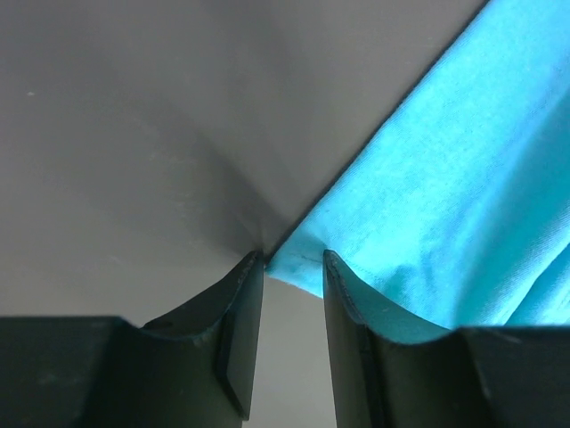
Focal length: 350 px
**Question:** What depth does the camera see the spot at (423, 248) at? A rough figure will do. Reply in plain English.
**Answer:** The spot at (423, 248) sits 15cm from the camera.

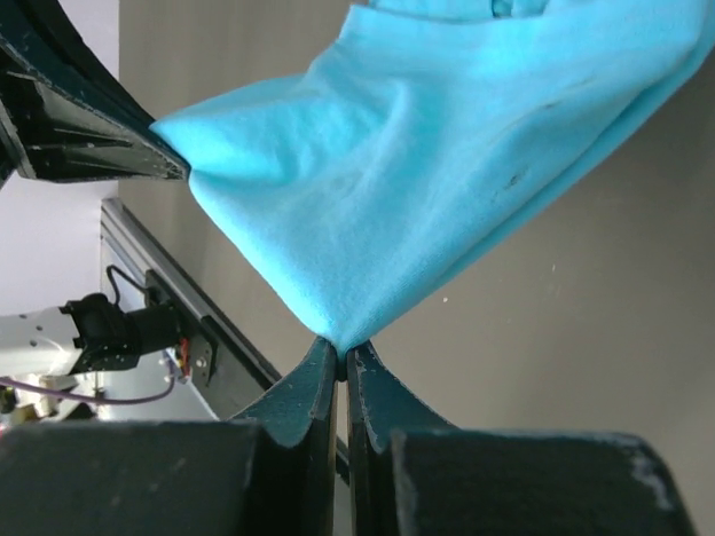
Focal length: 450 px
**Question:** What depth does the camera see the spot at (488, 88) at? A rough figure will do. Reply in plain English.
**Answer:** The spot at (488, 88) sits 23cm from the camera.

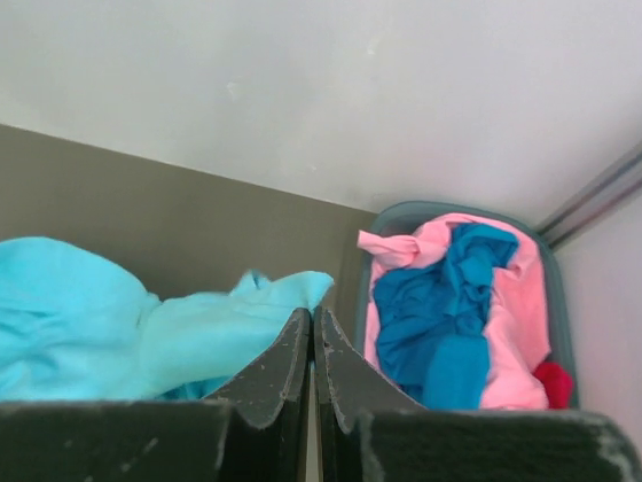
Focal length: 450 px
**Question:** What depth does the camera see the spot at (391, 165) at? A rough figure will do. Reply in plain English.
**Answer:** The spot at (391, 165) sits 55cm from the camera.

